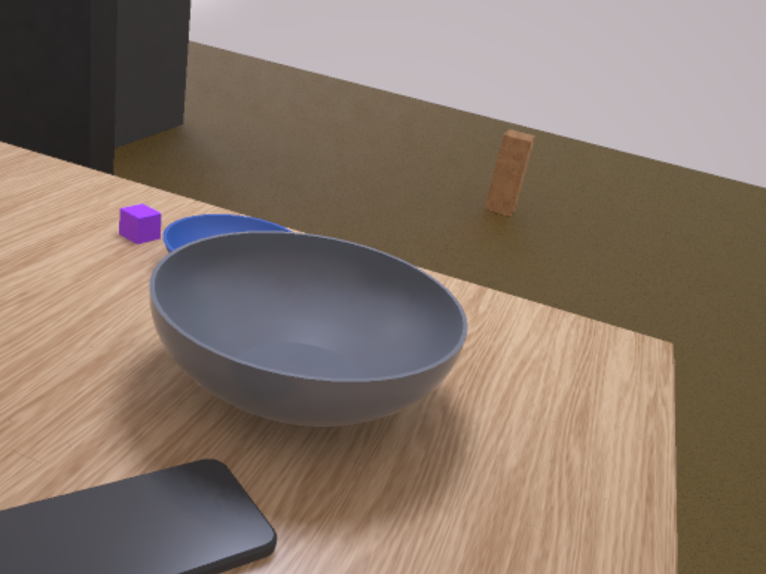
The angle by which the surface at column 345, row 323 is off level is 36 deg.
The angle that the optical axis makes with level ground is 25 deg.
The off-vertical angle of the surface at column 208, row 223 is 30 deg.
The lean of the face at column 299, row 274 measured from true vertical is 32 deg.
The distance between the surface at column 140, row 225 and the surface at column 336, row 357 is 22 centimetres.
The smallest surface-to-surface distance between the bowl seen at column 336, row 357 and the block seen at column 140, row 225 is 13 centimetres.
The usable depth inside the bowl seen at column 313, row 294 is 6 centimetres.
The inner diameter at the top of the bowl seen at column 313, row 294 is 18 centimetres.
